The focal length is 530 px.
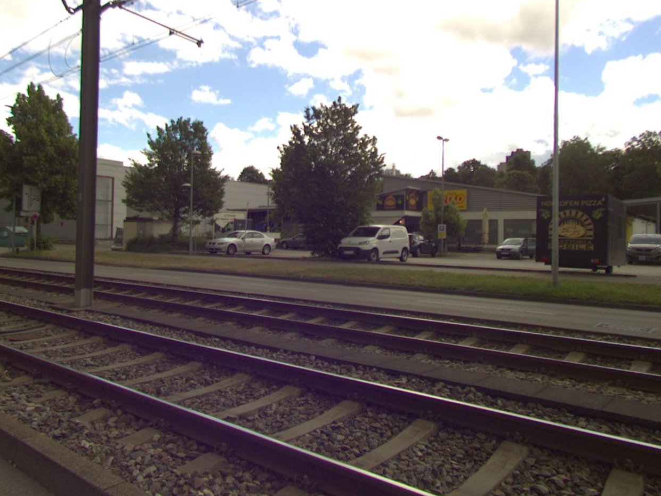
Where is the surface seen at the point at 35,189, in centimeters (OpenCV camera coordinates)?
(-2057, -397, 3530)

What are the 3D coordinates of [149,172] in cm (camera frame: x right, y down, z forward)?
(-1187, -484, 3375)

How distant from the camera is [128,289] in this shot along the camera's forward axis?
12803 millimetres

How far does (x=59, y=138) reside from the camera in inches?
1434

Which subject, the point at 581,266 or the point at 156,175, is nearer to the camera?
the point at 581,266

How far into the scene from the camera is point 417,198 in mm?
52721

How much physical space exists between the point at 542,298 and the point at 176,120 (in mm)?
27907

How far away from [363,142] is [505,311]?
18329 mm

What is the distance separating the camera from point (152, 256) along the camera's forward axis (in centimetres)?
3159

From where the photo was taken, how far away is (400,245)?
26720 millimetres

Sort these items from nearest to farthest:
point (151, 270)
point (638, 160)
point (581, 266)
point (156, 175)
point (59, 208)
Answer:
point (581, 266) < point (151, 270) < point (156, 175) < point (59, 208) < point (638, 160)

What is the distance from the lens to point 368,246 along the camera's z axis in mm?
24626

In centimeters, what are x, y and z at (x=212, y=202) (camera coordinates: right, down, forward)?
(-778, -294, 3446)

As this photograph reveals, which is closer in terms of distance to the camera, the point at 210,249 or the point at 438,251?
the point at 210,249

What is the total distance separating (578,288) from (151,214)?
29578mm

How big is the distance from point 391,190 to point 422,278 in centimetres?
3875

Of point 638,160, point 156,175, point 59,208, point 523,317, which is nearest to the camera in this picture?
point 523,317

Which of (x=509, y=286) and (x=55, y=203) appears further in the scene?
(x=55, y=203)

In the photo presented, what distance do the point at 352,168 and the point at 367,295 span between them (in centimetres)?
1328

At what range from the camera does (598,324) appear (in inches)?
389

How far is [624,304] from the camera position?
13510mm

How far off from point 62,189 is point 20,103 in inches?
280

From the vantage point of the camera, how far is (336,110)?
27.3m
